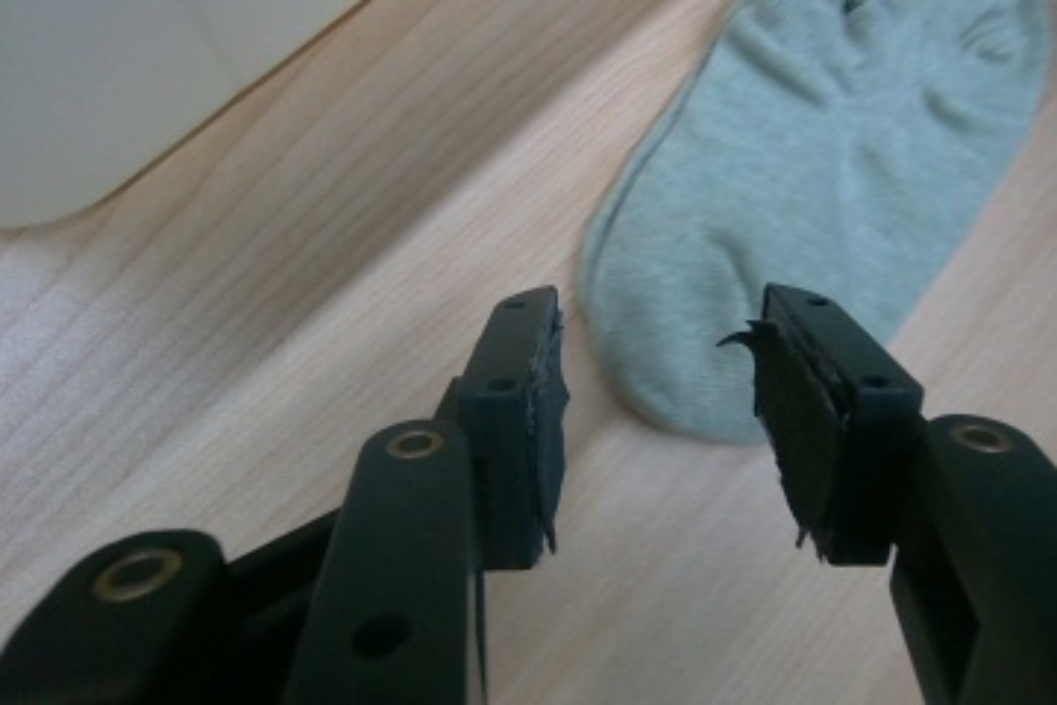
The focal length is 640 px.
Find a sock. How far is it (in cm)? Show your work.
Position in the image: (820, 157)
Opposite edges: (678, 94), (935, 271)
Span in pixels = sqrt((935 - 678)**2 + (271 - 94)**2) = 312 px
Real span ~ 8.1 cm
Depth = focal length * real span / span in pixels = 640 * 8.1 / 312 = 16.6 cm
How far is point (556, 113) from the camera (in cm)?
14.9
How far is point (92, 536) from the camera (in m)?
0.118
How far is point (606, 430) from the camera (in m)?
0.145
